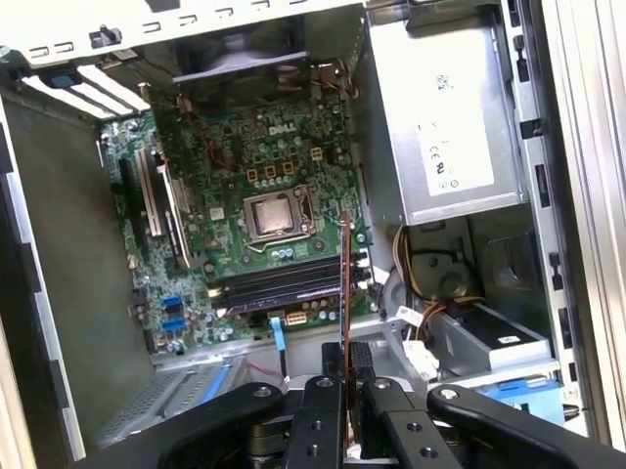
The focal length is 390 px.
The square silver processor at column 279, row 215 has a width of 6.7 centimetres.
